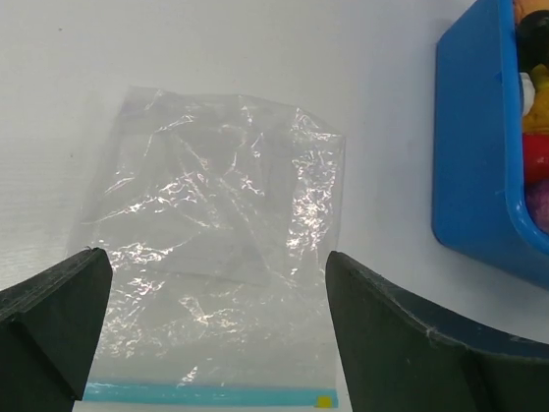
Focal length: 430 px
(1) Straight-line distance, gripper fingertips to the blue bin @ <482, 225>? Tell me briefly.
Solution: The blue bin @ <482, 225> is 38.8 cm away.
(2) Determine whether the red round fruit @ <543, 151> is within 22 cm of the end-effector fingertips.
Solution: no
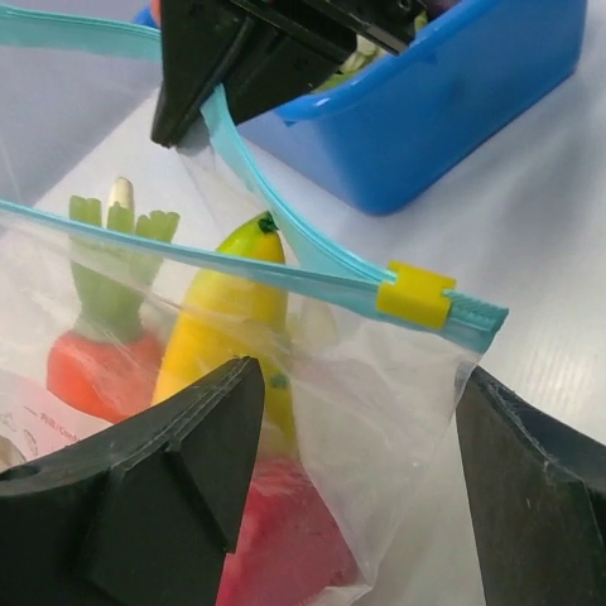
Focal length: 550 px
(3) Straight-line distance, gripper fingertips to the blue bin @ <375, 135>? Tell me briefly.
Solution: The blue bin @ <375, 135> is 25.5 cm away.
